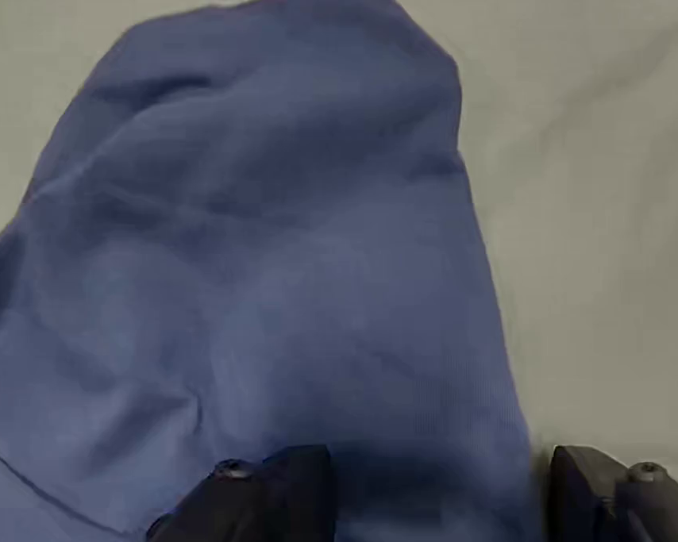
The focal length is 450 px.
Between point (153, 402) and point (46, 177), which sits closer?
point (153, 402)

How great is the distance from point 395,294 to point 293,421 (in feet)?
0.13

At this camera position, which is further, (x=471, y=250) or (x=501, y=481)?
(x=471, y=250)

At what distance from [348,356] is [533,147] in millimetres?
86

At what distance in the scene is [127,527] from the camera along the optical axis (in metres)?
0.10

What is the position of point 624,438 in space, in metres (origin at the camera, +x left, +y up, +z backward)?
(-0.070, -0.044, -0.093)

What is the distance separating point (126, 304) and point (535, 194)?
0.12m

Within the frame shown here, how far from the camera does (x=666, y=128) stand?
123mm

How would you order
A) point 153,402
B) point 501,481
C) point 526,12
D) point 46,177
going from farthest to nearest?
1. point 526,12
2. point 46,177
3. point 153,402
4. point 501,481

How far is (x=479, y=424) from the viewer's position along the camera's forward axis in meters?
0.09

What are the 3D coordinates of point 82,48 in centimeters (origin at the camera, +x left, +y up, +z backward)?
(14.5, 11.5, -20.4)

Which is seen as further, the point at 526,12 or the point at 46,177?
the point at 526,12

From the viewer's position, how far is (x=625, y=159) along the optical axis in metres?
0.12

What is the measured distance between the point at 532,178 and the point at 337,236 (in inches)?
2.44

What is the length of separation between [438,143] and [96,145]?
4.30 inches

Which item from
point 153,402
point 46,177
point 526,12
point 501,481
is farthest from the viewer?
point 526,12

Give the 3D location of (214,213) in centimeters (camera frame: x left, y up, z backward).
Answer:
(3.5, 1.6, -12.5)

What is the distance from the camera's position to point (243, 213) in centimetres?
12.4

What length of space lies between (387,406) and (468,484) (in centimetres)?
2.6

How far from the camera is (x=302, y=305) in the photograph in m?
0.11

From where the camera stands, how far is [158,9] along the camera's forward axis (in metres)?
0.20

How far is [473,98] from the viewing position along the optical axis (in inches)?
5.52

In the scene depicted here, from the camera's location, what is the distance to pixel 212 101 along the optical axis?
0.414 feet
